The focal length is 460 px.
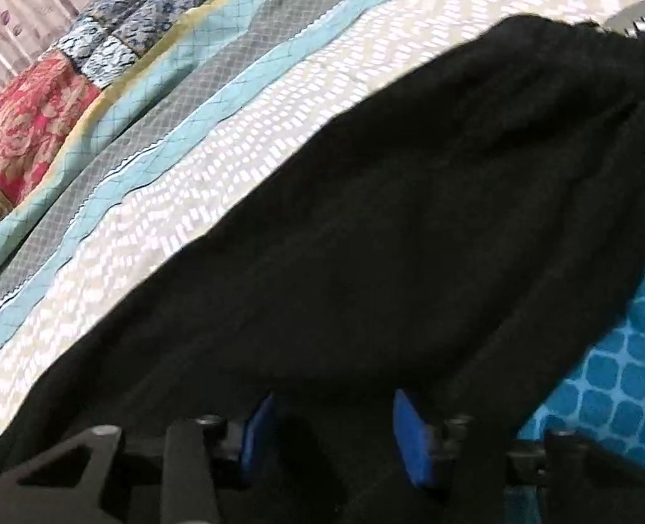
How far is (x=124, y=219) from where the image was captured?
385mm

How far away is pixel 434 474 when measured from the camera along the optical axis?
8.5 centimetres

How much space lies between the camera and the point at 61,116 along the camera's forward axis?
60.8 cm

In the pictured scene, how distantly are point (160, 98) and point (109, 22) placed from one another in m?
0.20

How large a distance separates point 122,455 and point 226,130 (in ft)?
1.15

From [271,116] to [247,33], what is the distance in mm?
305

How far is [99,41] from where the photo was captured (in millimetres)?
635

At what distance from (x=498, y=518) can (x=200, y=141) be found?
0.41 m

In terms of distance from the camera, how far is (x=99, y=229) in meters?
0.41

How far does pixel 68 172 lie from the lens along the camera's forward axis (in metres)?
0.58

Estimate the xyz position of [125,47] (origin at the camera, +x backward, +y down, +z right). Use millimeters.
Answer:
(-626, -334, -304)

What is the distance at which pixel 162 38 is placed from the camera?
2.084 feet

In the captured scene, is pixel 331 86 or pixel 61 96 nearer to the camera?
pixel 331 86

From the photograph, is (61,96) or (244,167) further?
(61,96)

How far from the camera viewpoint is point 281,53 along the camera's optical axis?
0.45 metres

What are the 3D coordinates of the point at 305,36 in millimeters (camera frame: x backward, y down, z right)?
(-451, -237, -18)

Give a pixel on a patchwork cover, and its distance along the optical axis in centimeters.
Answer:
(230, 150), 35.7 centimeters

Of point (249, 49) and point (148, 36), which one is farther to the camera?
point (148, 36)
